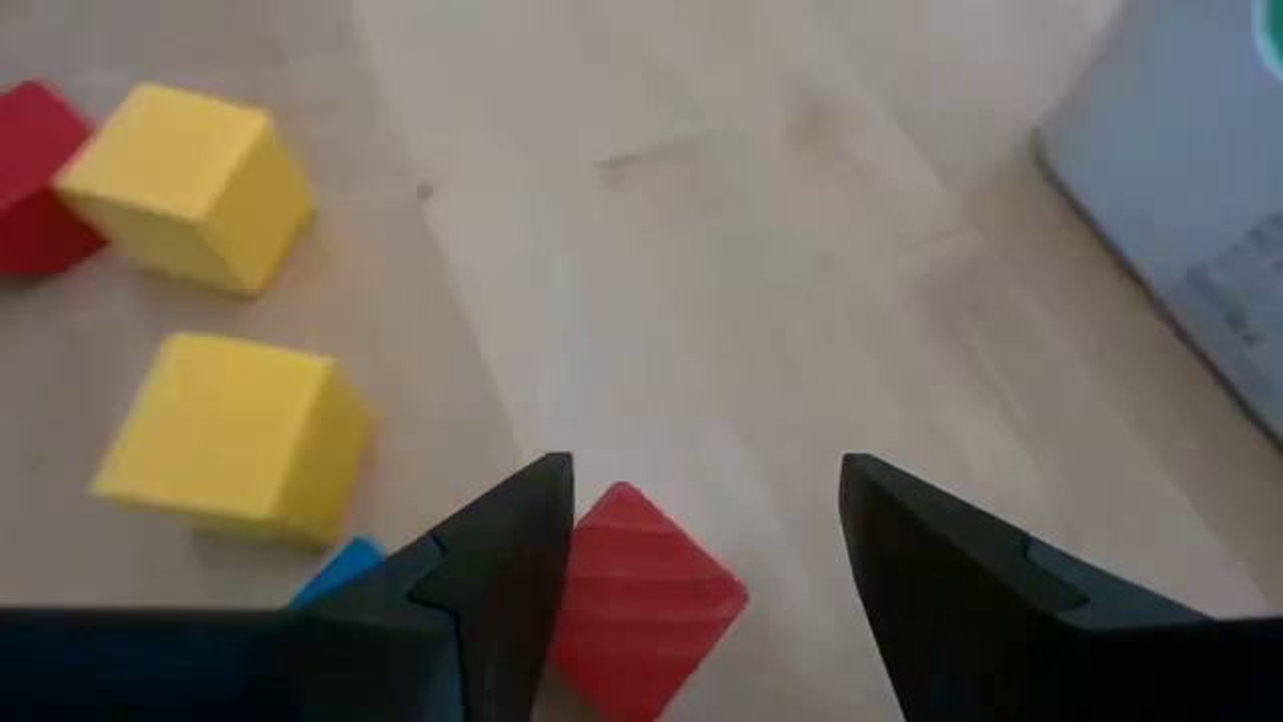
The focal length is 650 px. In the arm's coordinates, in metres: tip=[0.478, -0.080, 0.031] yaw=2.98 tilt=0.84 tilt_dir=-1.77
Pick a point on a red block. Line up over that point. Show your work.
Red block: pixel (640, 598)
Where the gripper would land: (685, 525)
Offset right in the picture ≈ -0.011 m
Offset up in the picture ≈ -0.019 m
Picture right, in the arm's axes = (cos(yaw), sin(yaw)) = (cos(2.98), sin(2.98)) = (-0.987, 0.161)
Picture up, in the arm's axes = (-sin(yaw), cos(yaw)) = (-0.161, -0.987)
Move = offset right · picture right + offset up · picture up = -0.011 · (-0.987, 0.161) + (-0.019) · (-0.161, -0.987) = (0.014, 0.017) m
Goal = tip + move = (0.478, -0.080) + (0.014, 0.017) = (0.492, -0.063) m
Length of the move = √(0.014² + 0.017²) = 0.022 m
Lined up already (within 0.02 m)? 0.022 ≥ 0.02, so no
